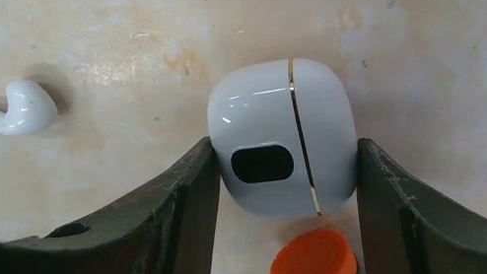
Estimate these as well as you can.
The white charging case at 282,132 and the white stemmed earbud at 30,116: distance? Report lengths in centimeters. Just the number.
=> 8.5
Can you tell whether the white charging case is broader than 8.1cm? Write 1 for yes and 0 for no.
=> 0
